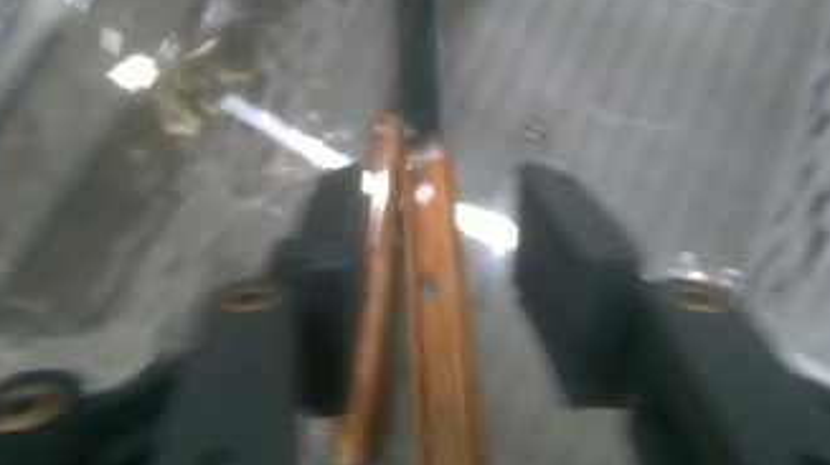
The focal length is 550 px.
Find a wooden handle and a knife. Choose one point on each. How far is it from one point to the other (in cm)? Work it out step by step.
Wooden handle: pixel (450, 451), depth ≈ 8.8 cm
Knife: pixel (447, 410), depth ≈ 8.8 cm
Offset across the image ≈ 0.7 cm
Depth offset = 8.8 - 8.8 = 0.0 cm
Distance = sqrt(offset across the image^2 + depth offset^2) = sqrt(0.7^2 + 0.0^2) = 0.7 cm
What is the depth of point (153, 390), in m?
0.062
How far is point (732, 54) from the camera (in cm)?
18.8
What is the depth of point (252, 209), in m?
0.181
